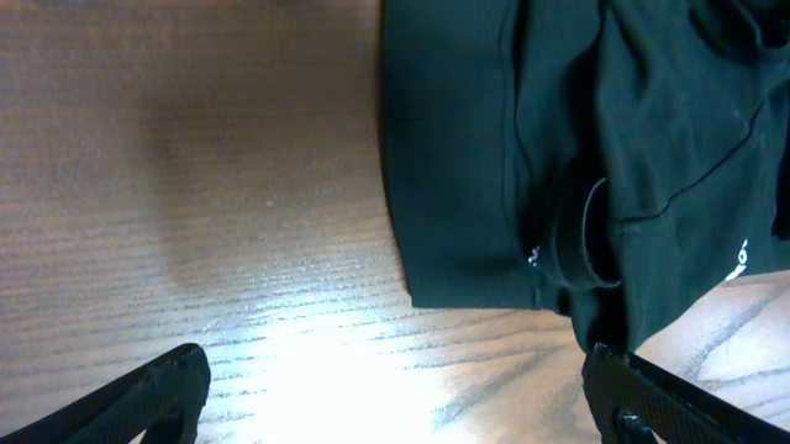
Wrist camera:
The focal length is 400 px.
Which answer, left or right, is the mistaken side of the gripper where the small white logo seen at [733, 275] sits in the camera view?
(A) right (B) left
B
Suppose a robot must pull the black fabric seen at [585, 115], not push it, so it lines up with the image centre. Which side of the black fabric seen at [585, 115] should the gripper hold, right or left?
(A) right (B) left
B
